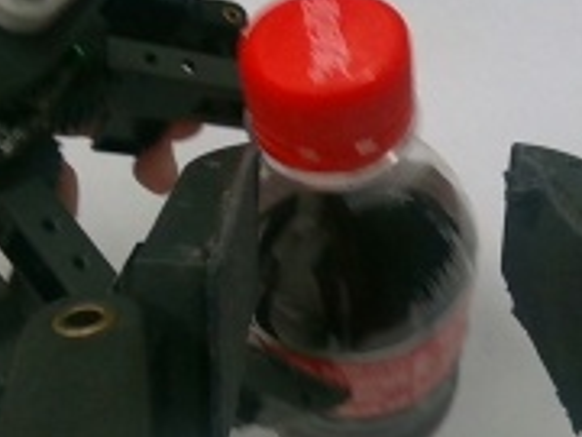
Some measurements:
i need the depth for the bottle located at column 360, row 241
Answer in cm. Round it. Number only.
14
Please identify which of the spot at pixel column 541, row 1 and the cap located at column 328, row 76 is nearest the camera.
cap located at column 328, row 76
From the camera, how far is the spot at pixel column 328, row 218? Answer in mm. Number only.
134
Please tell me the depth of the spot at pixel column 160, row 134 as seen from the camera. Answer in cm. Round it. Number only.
20
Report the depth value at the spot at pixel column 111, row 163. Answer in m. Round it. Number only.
0.36
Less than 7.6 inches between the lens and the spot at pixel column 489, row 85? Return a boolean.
False
